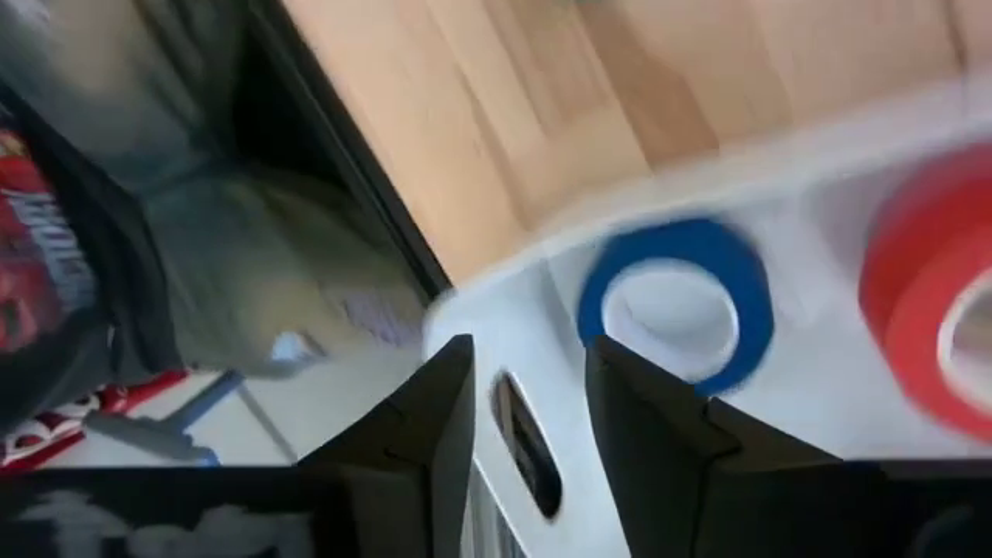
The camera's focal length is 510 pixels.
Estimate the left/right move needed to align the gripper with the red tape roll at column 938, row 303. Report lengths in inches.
Right: 3.5 in
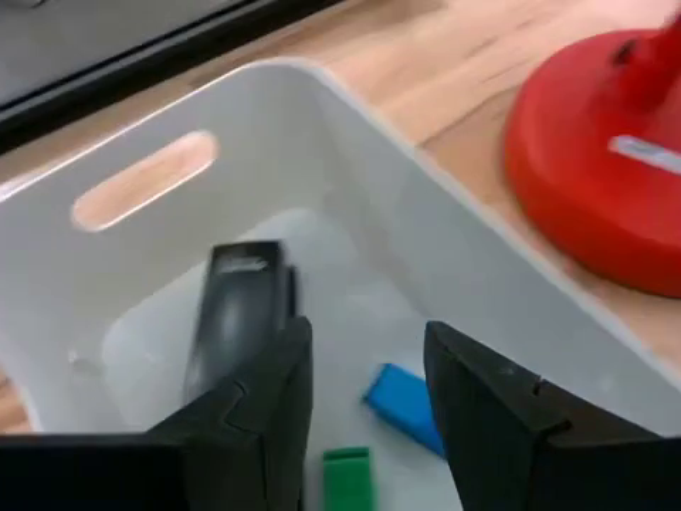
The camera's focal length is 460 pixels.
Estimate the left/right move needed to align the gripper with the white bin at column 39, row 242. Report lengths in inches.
Left: 4.1 in
